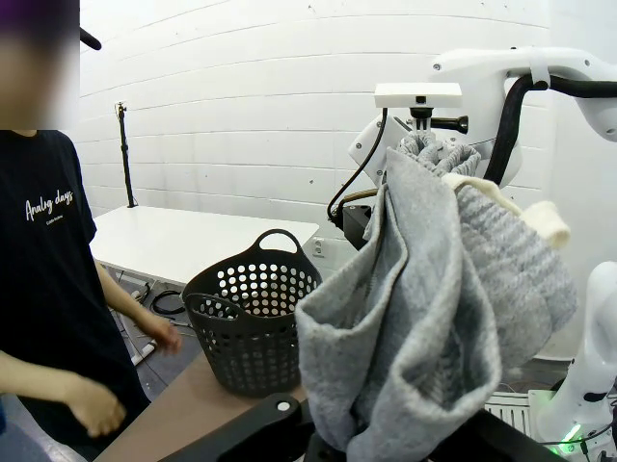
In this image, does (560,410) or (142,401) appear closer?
(560,410)

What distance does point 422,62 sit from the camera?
4.650 ft

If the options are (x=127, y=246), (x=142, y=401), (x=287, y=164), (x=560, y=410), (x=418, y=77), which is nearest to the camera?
(x=560, y=410)

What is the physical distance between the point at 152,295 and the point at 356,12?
230.2 centimetres

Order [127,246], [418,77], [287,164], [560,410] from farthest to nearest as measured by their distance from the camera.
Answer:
[287,164]
[418,77]
[127,246]
[560,410]

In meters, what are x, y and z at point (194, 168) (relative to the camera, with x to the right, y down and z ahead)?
(-0.684, -0.403, 2.002)

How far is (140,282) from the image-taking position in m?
2.612

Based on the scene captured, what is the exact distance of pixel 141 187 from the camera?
2.208 meters

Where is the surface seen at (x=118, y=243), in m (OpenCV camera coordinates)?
(-0.751, 0.033, 1.243)

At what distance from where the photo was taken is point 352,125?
161.9 cm

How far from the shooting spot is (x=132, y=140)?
209.7 centimetres

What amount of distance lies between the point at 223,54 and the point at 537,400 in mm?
2034

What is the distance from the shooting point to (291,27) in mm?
1545

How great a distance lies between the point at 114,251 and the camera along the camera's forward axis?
1.177 m

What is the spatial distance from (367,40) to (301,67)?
359 mm

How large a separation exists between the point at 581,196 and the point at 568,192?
83 millimetres

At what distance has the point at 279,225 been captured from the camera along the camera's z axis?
4.547ft

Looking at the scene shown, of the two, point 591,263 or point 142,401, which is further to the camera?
point 591,263

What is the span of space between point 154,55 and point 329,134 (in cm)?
124.1

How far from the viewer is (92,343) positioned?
0.528 meters

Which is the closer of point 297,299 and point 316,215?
point 297,299

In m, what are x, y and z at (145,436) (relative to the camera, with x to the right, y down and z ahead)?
(-0.281, 0.347, 0.486)

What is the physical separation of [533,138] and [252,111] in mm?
1420
